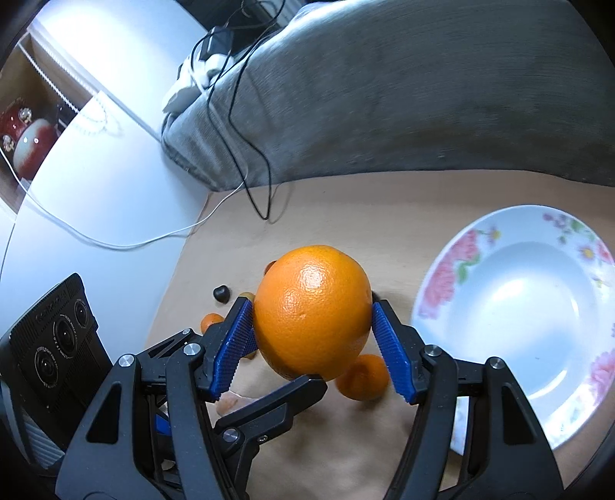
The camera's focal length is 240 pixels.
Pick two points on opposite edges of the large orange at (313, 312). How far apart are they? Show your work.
Real span ≈ 5.5 cm
Edge pixels: (253, 311), (371, 313)
Span in the image = √((371 − 253)² + (313 − 311)²) = 118 px
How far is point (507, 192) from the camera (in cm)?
16.1
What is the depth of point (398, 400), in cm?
13.9
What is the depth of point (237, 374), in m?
0.229
